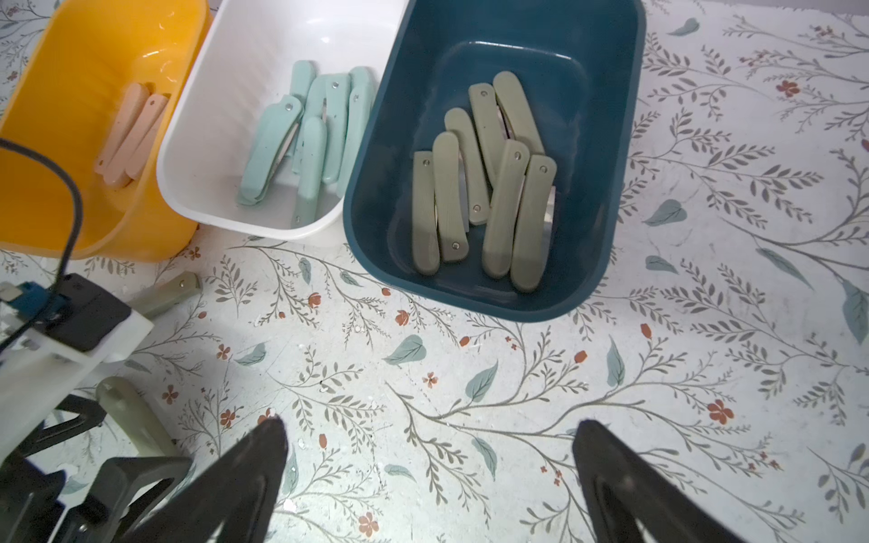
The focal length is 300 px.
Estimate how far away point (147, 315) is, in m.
0.269
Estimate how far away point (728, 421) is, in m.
0.205
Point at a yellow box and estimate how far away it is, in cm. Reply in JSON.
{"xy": [110, 44], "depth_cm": 31.0}
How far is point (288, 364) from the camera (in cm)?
25.1
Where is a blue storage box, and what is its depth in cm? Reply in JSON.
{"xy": [568, 44], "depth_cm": 26.2}
